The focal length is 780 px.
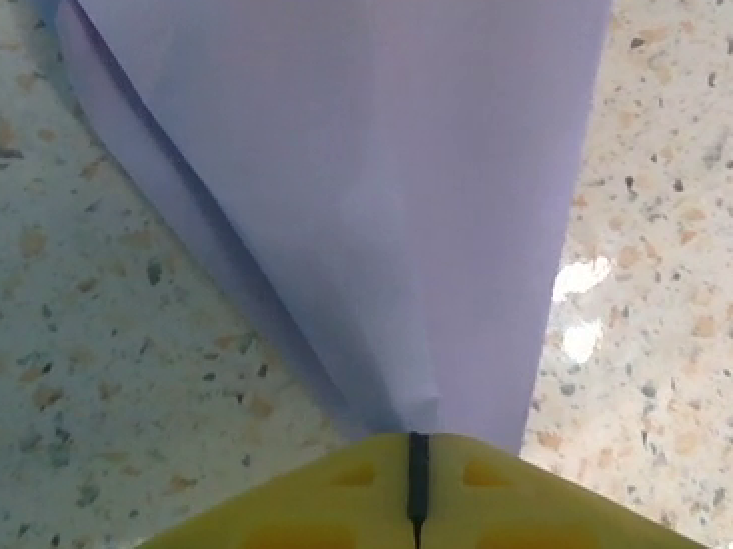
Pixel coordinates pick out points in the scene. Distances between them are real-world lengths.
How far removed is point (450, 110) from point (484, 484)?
0.048 metres

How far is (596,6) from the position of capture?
0.103m

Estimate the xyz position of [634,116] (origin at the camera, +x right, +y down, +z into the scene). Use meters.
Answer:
(0.039, -0.023, 0.109)

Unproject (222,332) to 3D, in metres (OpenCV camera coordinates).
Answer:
(-0.018, 0.007, 0.102)

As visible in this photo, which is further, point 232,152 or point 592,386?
point 592,386

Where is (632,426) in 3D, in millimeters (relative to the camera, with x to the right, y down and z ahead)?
(41, 23, 121)

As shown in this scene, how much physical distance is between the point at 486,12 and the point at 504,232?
3.0cm

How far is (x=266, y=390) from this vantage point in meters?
0.105

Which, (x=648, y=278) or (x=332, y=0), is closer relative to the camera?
(x=332, y=0)

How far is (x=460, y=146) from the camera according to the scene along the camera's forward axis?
0.103 metres

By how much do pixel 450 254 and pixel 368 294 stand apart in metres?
0.013

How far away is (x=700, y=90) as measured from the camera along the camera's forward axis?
110 mm

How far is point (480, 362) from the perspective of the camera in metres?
0.111

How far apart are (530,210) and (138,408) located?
0.058 meters

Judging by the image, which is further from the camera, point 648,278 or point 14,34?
point 648,278

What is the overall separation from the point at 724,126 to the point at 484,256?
0.043m

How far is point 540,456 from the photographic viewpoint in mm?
118

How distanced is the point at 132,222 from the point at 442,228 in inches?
1.57

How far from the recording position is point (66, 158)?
0.302ft

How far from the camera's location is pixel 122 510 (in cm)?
10.4

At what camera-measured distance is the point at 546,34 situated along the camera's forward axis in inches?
4.02
